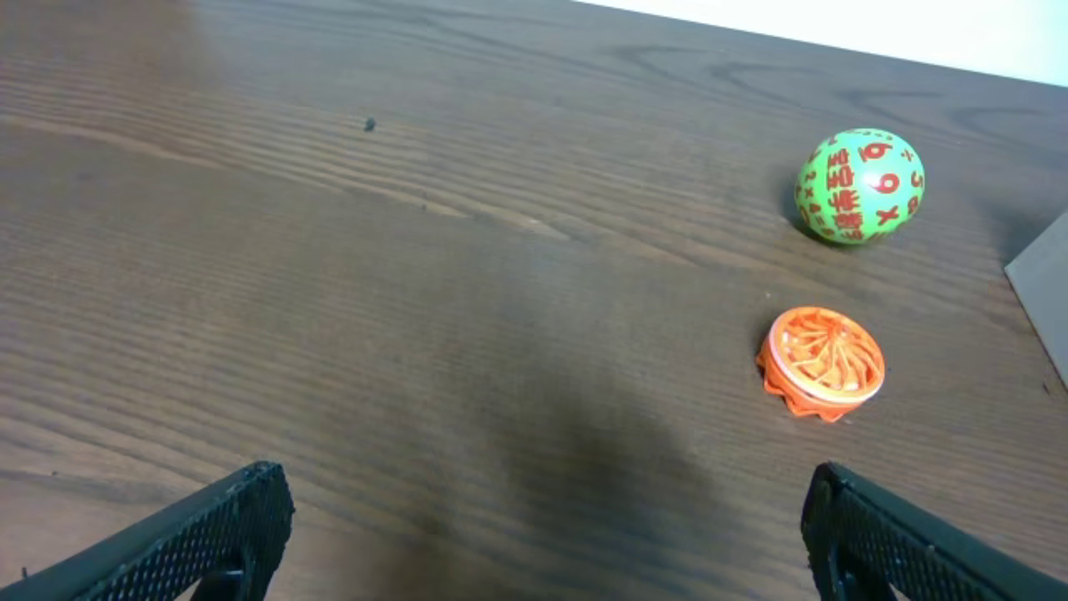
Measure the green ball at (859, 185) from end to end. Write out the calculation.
True size ~ 6.3 cm
Edges: (859, 129), (859, 242)
Apparent size = 242 - 129 = 113 px
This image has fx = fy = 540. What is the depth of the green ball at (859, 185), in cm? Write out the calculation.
Depth = focal length * true size / apparent size = 540 * 6.3 / 113 = 30.1 cm
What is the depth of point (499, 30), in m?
0.484
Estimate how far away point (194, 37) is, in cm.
43.2
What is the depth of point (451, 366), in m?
0.252
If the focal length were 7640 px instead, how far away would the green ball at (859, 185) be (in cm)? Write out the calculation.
Depth = focal length * true size / apparent size = 7640 * 6.3 / 113 = 425.9 cm
